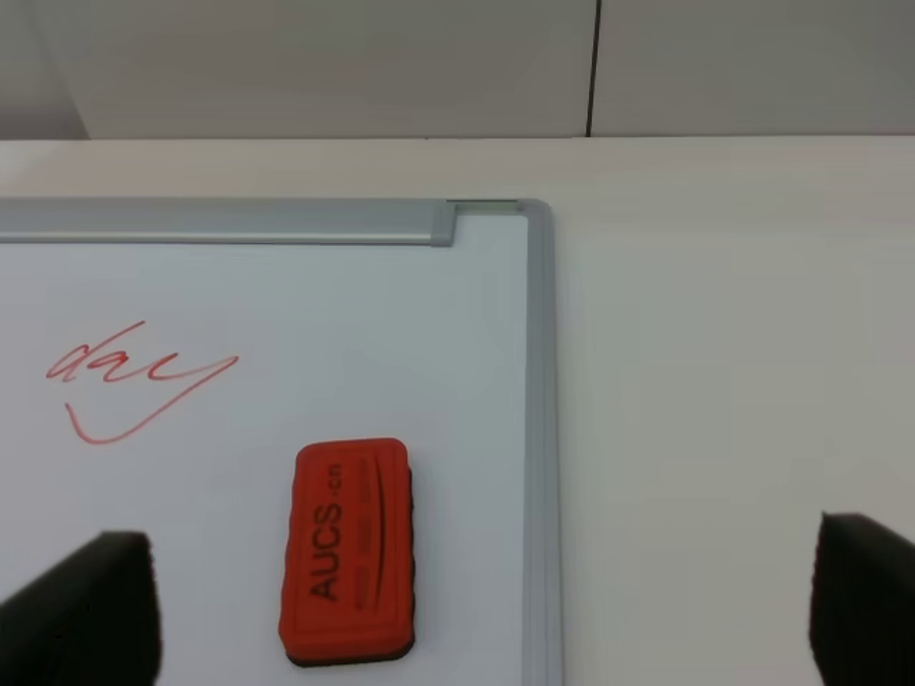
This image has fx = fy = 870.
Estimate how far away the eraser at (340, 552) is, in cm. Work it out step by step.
Physical size: about 5.3 cm
Edge pixels: (286, 552), (412, 552)
Size in the image = 412 - 286 = 126 px
Distance from the camera = focal length * physical size / size in the image = 870 * 5.3 / 126 = 36.6 cm
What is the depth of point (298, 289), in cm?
51.8
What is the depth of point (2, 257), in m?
0.542
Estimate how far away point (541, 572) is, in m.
0.381
